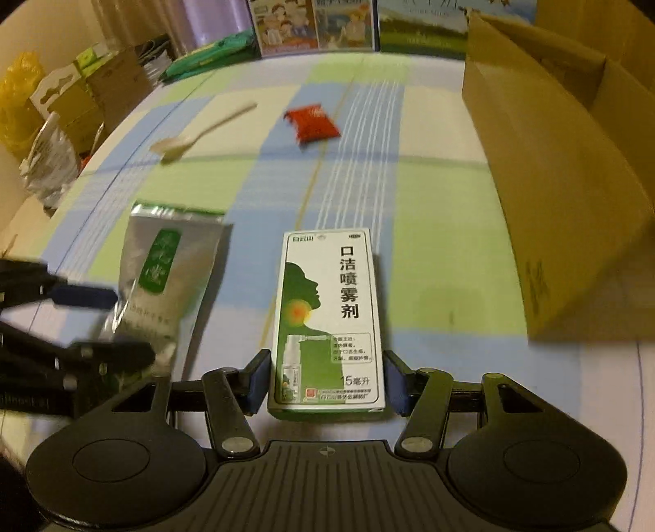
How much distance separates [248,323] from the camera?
0.665ft

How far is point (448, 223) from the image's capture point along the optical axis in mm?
227

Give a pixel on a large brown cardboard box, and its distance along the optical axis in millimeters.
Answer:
[549, 196], 144 millimeters

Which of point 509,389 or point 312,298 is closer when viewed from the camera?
point 509,389

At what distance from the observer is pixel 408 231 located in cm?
22.7

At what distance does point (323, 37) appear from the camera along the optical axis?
1.365ft

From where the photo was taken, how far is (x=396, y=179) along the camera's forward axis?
0.258 meters

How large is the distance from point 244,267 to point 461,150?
0.786 ft

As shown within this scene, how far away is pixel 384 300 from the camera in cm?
20.0

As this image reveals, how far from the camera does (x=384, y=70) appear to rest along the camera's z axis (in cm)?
38.3

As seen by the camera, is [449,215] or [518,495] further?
[449,215]

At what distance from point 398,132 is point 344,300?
0.775ft

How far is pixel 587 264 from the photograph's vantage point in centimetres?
10.7

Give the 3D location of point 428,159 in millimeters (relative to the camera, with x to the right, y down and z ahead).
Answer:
(99, -119, 268)

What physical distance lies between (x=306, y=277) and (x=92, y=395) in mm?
124

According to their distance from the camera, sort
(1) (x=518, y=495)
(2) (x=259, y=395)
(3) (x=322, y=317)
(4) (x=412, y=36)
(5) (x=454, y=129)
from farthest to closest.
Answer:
(4) (x=412, y=36) → (5) (x=454, y=129) → (3) (x=322, y=317) → (2) (x=259, y=395) → (1) (x=518, y=495)

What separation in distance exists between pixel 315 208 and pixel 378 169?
0.074 metres

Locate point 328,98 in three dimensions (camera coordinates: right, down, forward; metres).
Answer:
(0.004, -0.240, 0.347)
